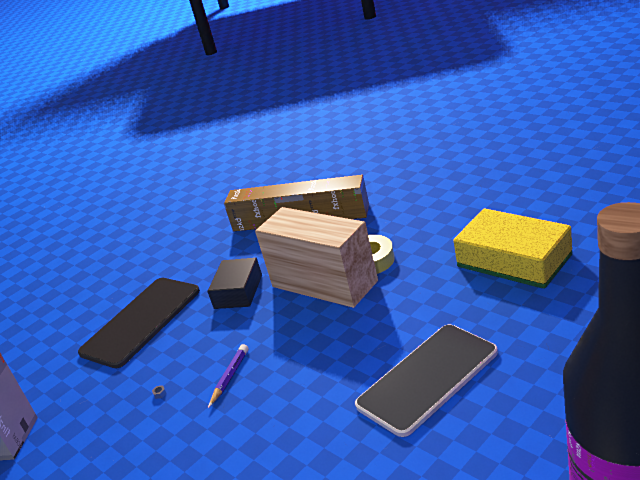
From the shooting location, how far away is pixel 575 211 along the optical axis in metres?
0.96

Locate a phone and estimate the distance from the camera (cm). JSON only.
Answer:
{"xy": [138, 322], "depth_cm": 94.7}

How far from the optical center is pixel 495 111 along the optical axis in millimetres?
1237

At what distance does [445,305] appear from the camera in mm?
860

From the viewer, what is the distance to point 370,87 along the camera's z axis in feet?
4.71

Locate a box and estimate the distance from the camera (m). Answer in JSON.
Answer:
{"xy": [298, 196], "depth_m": 1.048}

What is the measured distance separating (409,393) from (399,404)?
0.02m

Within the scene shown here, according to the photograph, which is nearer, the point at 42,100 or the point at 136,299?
the point at 136,299

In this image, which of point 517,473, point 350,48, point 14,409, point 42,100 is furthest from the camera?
point 42,100

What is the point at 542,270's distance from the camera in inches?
32.80

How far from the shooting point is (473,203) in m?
1.02

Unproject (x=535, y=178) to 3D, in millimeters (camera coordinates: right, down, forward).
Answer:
(289, -83, 1042)

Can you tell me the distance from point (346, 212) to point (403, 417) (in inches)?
15.25

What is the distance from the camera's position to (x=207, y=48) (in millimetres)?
1803

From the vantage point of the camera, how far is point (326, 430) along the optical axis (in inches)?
29.22

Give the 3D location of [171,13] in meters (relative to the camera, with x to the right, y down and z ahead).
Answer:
(-0.425, -0.648, 2.219)

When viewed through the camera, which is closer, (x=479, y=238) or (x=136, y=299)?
(x=479, y=238)

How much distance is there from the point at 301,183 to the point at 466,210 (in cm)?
22.8

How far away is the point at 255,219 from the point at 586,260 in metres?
0.45
